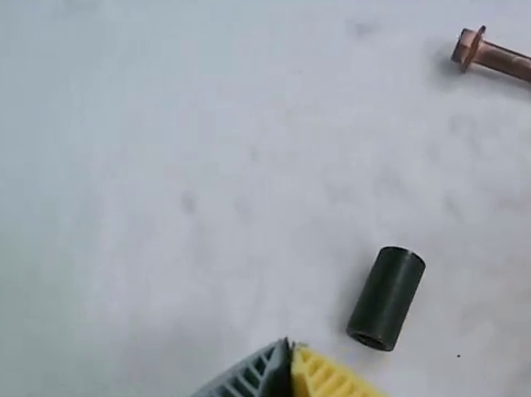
[INFO] the loose black sleeve at (387, 298) length estimate (centimetres): 3.5
[INFO] width of the loose black sleeve at (387, 298) (centimetres): 1.7
[INFO] distance camera to the loose black sleeve at (387, 298) (centimetres): 15.9
